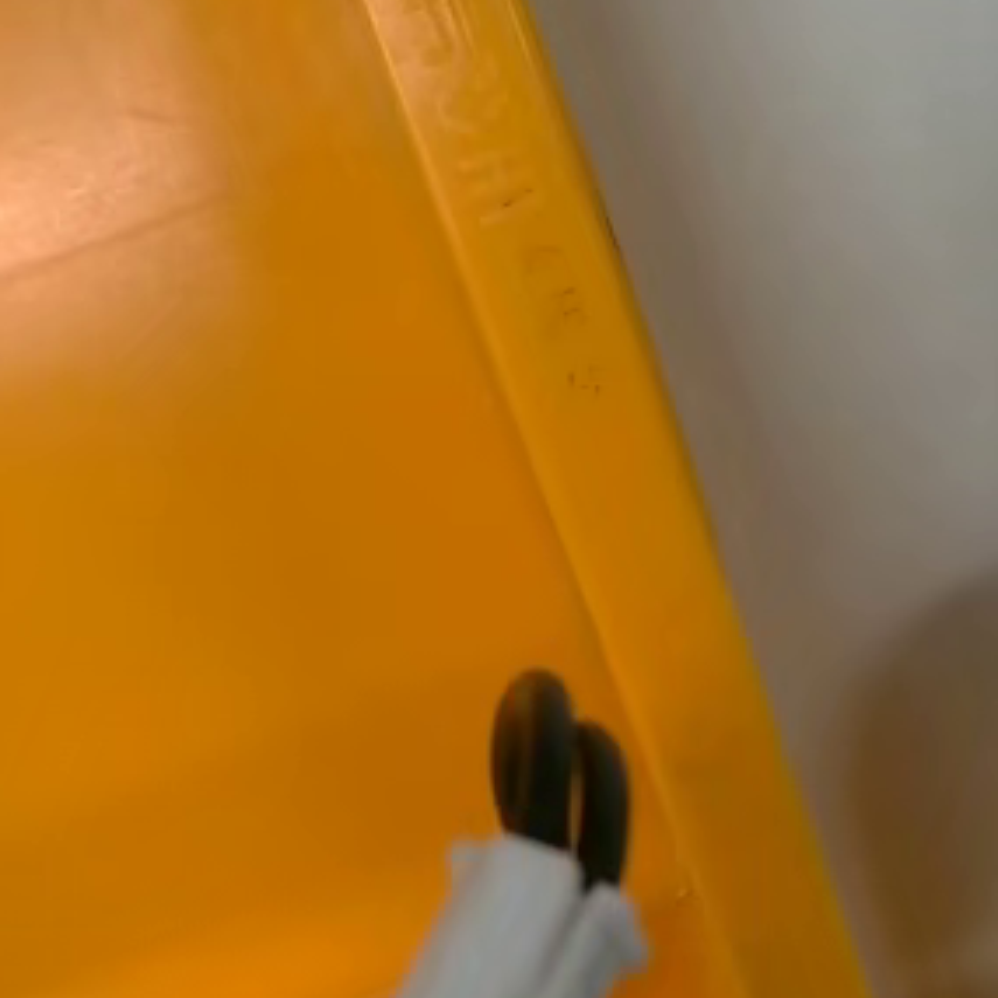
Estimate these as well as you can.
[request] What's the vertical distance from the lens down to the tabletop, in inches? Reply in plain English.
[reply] The camera is 8.7 inches above the tabletop.
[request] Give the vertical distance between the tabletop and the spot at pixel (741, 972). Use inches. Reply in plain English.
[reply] Measured up from the tabletop, the spot at pixel (741, 972) is at 2.7 inches.
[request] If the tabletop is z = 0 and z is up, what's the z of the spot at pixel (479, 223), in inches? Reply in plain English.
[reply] Measured up from the tabletop, the spot at pixel (479, 223) is at 2.7 inches.
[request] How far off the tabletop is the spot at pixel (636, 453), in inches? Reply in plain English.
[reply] Relative to the tabletop, the height of the spot at pixel (636, 453) is 2.7 inches.
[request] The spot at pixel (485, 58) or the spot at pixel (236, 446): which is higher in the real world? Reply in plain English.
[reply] Of the spot at pixel (485, 58) and the spot at pixel (236, 446), the spot at pixel (485, 58) is higher.
